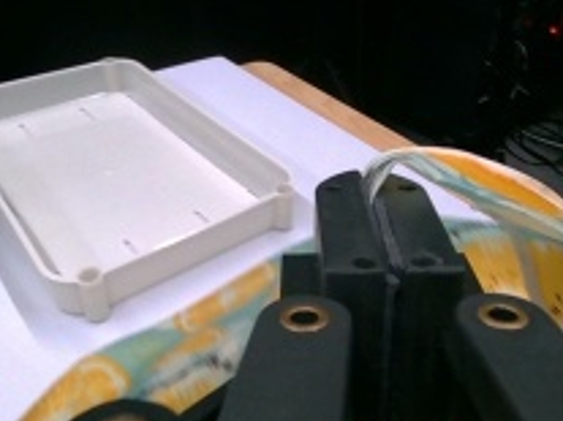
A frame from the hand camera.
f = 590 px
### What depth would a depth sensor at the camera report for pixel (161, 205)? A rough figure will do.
around 0.51 m

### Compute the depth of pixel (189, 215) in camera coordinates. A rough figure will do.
around 0.50 m

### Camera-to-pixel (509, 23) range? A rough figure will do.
around 1.81 m

